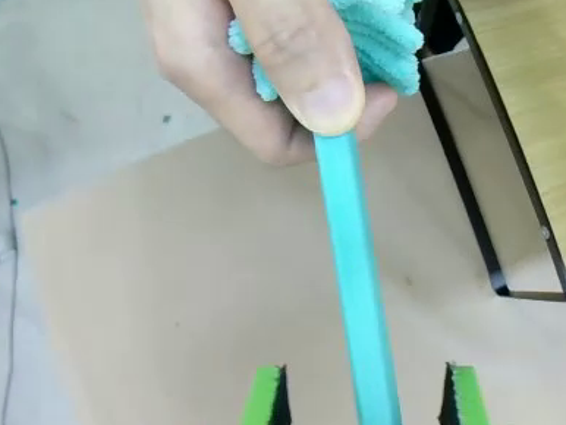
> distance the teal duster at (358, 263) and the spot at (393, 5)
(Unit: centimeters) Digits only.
7.1
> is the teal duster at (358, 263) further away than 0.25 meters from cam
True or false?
False.
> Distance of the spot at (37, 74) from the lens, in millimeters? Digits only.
1546
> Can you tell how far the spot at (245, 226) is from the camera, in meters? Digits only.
0.435
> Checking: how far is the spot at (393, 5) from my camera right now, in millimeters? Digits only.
137
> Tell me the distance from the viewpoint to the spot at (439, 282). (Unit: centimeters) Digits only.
40.5
